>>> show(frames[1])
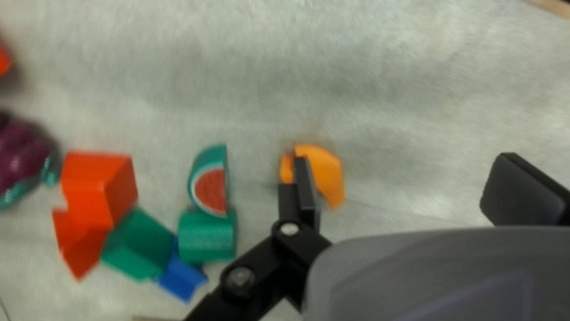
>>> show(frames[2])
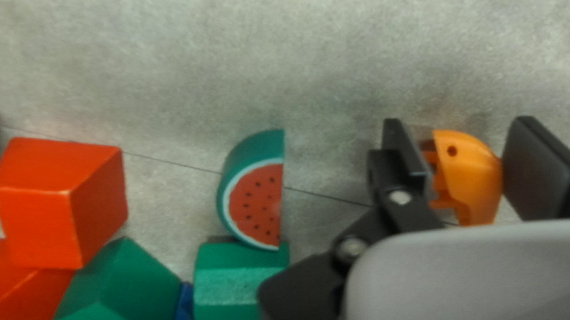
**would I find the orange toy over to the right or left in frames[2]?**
left

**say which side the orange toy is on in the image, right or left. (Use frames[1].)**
left

